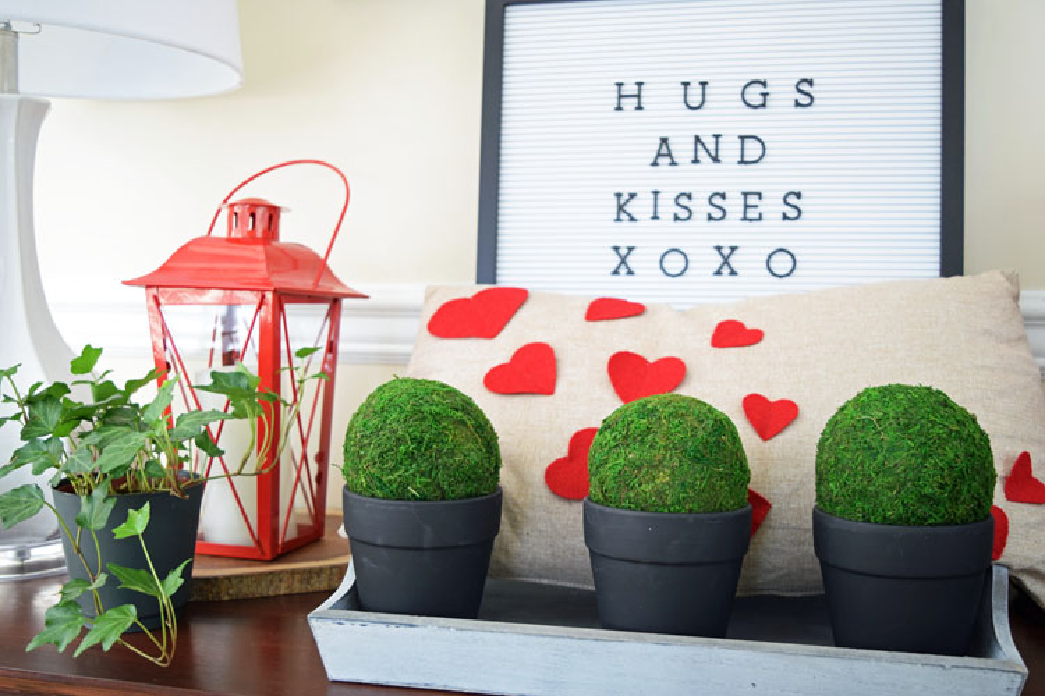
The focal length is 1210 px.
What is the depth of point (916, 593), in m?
0.68
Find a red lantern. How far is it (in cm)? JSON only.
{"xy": [262, 336], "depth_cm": 89.2}
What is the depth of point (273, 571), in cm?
86.6
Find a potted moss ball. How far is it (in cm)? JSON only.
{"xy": [903, 521], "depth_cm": 67.7}
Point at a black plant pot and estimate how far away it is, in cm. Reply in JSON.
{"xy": [903, 582], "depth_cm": 68.1}
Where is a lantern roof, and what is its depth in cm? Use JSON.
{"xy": [250, 261], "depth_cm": 89.7}
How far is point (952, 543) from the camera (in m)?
0.67
